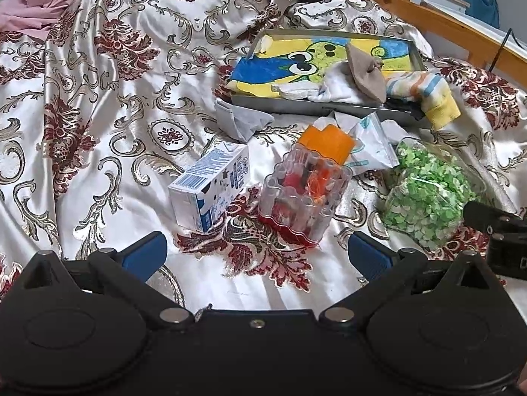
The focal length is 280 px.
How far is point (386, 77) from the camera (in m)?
0.462
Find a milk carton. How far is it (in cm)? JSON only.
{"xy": [209, 185], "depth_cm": 28.0}
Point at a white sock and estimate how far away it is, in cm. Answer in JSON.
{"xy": [333, 87], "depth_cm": 42.0}
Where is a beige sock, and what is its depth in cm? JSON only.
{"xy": [365, 75], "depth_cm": 40.8}
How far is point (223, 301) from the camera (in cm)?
20.6
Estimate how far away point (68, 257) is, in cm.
22.9
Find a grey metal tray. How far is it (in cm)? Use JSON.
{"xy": [284, 105], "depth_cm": 46.1}
